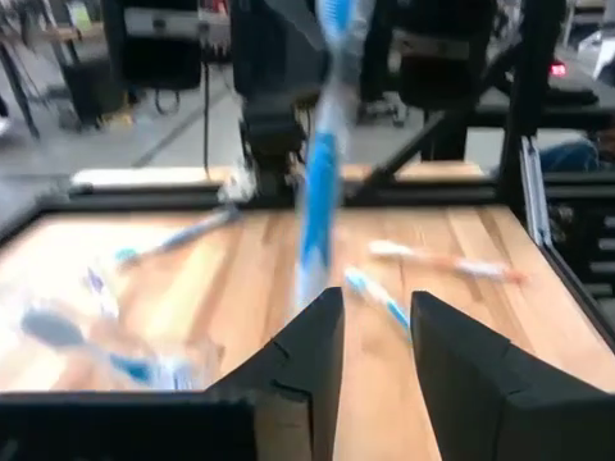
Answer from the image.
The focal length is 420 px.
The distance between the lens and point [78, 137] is 414 cm.
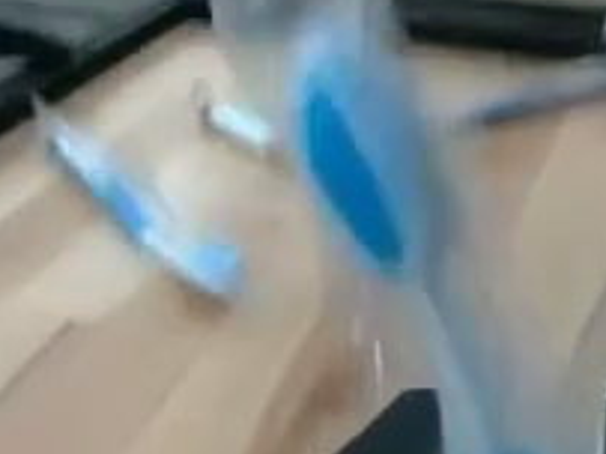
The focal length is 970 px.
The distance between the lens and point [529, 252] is 40 cm.
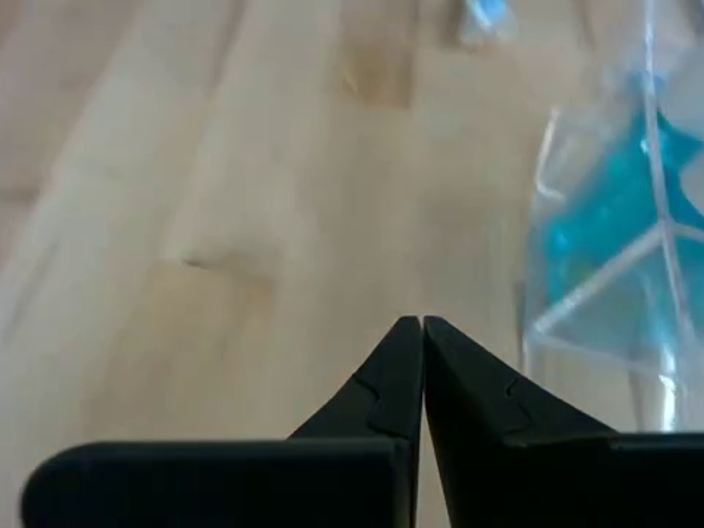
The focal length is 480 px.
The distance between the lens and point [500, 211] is 20 cm.
